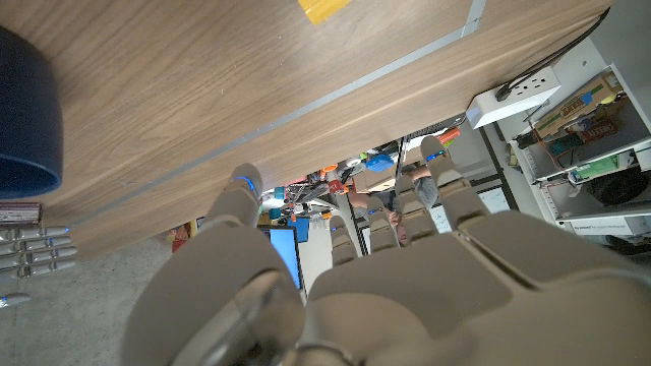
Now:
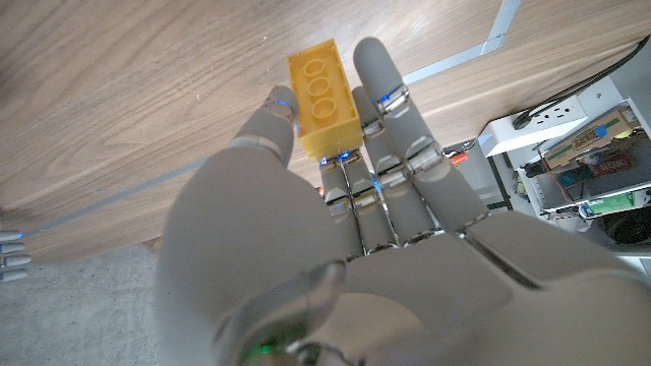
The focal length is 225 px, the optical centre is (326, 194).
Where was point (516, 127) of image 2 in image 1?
[498, 99]
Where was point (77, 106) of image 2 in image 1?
[123, 106]
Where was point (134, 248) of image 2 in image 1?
[148, 242]
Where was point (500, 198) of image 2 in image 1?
[494, 171]
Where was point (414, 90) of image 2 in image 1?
[406, 72]
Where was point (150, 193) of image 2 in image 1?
[171, 183]
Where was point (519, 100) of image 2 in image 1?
[500, 73]
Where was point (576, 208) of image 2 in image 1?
[565, 175]
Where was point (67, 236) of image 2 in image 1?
[94, 231]
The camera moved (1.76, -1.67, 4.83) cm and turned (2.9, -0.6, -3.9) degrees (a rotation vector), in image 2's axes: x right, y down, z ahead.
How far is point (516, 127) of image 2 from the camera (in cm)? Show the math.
Match in image 1: (498, 99)
Lens distortion: small, but non-square pixels can throw off triangulation
Depth by eye ≈ 41.4 cm
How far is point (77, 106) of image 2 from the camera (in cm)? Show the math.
Match in image 1: (123, 106)
Lens distortion: small, but non-square pixels can throw off triangulation
Depth by eye ≈ 22.5 cm
